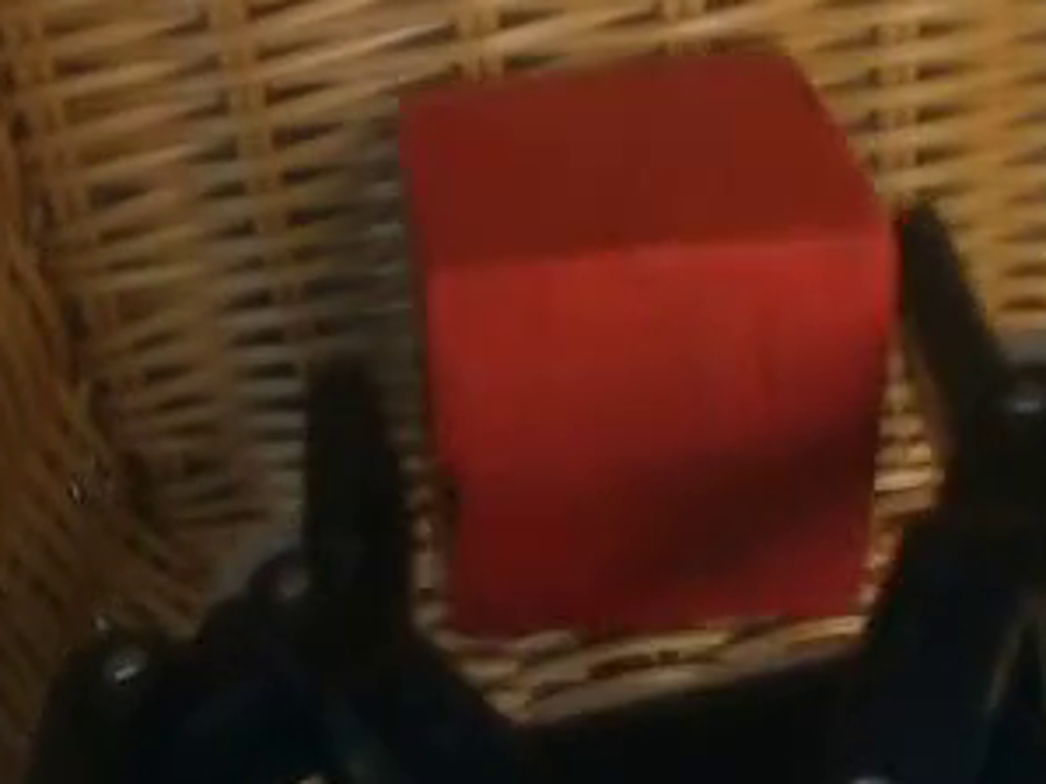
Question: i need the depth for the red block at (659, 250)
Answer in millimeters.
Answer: 221 mm

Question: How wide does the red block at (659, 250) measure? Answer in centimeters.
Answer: 4.9 cm

